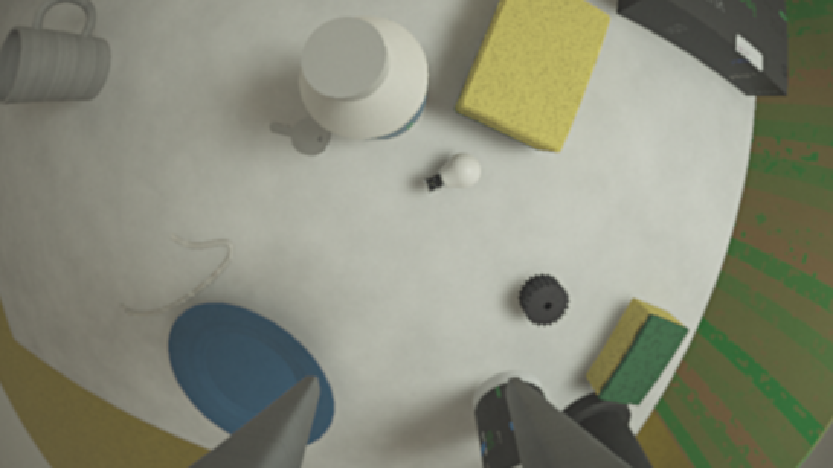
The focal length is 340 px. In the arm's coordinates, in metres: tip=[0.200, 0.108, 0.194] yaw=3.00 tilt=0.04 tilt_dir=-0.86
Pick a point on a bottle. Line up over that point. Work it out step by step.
Bottle: pixel (359, 67)
Where the gripper would land: (418, 264)
Error right in the image ≈ -0.018 m
Error up in the image ≈ 0.115 m
Image right, in the arm's axes = (cos(yaw), sin(yaw)) = (cos(3.00), sin(3.00)) = (-0.990, 0.141)
Image up, in the arm's axes = (-sin(yaw), cos(yaw)) = (-0.141, -0.990)
Move = error right × image right + error up × image up = -0.018 × (-0.990, 0.141) + 0.115 × (-0.141, -0.990) = (0.002, -0.116) m
New position = tip + move = (0.200, 0.108) + (0.002, -0.116) = (0.202, -0.008) m
Length of the move = √(0.002² + (-0.116)²) = 0.116 m
Already lined up (within 0.02 m)? 0.116 ≥ 0.02, so no
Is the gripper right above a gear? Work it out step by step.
Gear: pixel (542, 293)
Where the gripper would land: (418, 264)
Error right in the image ≈ 0.090 m
Error up in the image ≈ -0.014 m
Image right, in the arm's axes = (cos(yaw), sin(yaw)) = (cos(3.00), sin(3.00)) = (-0.990, 0.141)
Image up, in the arm's axes = (-sin(yaw), cos(yaw)) = (-0.141, -0.990)
Move = error right × image right + error up × image up = 0.090 × (-0.990, 0.141) + (-0.014) × (-0.141, -0.990) = (-0.087, 0.027) m
New position = tip + move = (0.200, 0.108) + (-0.087, 0.027) = (0.113, 0.135) m
Length of the move = √((-0.087)² + 0.027²) = 0.091 m
Lined up (within 0.02 m)? 0.091 ≥ 0.02, so no
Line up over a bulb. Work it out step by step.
Bulb: pixel (455, 173)
Where the gripper would land: (418, 264)
Error right in the image ≈ 0.023 m
Error up in the image ≈ 0.069 m
Image right, in the arm's axes = (cos(yaw), sin(yaw)) = (cos(3.00), sin(3.00)) = (-0.990, 0.141)
Image up, in the arm's axes = (-sin(yaw), cos(yaw)) = (-0.141, -0.990)
Move = error right × image right + error up × image up = 0.023 × (-0.990, 0.141) + 0.069 × (-0.141, -0.990) = (-0.032, -0.065) m
New position = tip + move = (0.200, 0.108) + (-0.032, -0.065) = (0.168, 0.043) m
Length of the move = √((-0.032)² + (-0.065)²) = 0.072 m
Already lined up (within 0.02 m)? 0.072 ≥ 0.02, so no
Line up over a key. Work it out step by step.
Key: pixel (305, 136)
Where the gripper would land: (418, 264)
Error right in the image ≈ -0.078 m
Error up in the image ≈ 0.095 m
Image right, in the arm's axes = (cos(yaw), sin(yaw)) = (cos(3.00), sin(3.00)) = (-0.990, 0.141)
Image up, in the arm's axes = (-sin(yaw), cos(yaw)) = (-0.141, -0.990)
Move = error right × image right + error up × image up = -0.078 × (-0.990, 0.141) + 0.095 × (-0.141, -0.990) = (0.064, -0.105) m
New position = tip + move = (0.200, 0.108) + (0.064, -0.105) = (0.264, 0.003) m
Length of the move = √(0.064² + (-0.105)²) = 0.123 m
Already lined up (within 0.02 m)? 0.123 ≥ 0.02, so no
